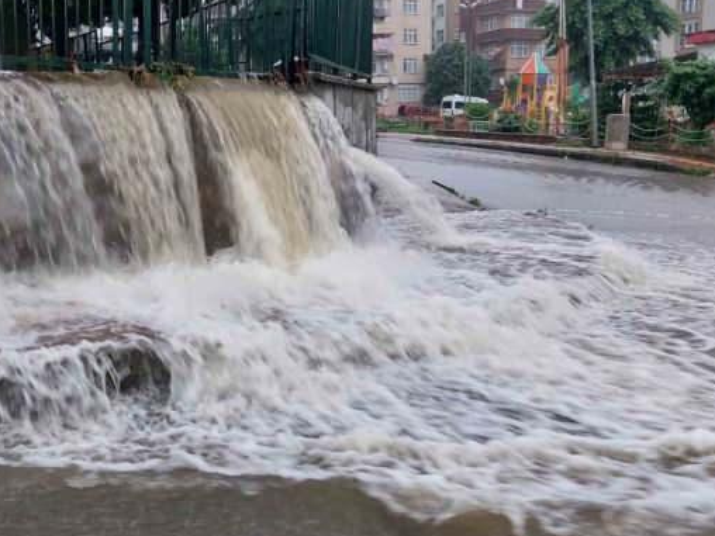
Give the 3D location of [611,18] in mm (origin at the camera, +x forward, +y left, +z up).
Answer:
(42091, -11460, 11276)

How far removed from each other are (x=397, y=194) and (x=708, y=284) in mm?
3414

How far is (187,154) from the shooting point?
6953 millimetres

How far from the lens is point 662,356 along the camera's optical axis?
5.33 metres

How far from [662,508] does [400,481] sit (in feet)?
2.98

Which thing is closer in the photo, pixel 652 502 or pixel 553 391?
pixel 652 502

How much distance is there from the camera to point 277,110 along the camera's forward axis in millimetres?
7936

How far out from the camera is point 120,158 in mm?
6472

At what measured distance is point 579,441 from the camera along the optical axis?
3849 mm

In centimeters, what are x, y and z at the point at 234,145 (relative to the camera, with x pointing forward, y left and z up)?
(733, 100, 99)

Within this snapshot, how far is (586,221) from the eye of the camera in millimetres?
12997

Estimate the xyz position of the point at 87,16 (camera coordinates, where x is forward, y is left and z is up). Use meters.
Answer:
(8.06, 2.42, 2.27)

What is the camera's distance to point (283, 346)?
463cm

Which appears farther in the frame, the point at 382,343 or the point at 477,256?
the point at 477,256

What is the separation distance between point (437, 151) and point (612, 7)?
17355mm

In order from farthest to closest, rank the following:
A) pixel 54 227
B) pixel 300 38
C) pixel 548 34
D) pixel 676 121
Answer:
pixel 548 34 → pixel 676 121 → pixel 300 38 → pixel 54 227

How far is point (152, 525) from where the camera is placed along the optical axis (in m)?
2.98

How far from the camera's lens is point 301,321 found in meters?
5.11

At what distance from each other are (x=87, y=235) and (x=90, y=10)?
2.41 metres

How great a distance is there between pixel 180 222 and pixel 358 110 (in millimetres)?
4944

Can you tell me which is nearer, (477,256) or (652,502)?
(652,502)

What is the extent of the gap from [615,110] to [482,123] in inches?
425

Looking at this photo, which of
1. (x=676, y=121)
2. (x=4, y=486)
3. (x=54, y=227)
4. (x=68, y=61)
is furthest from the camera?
(x=676, y=121)
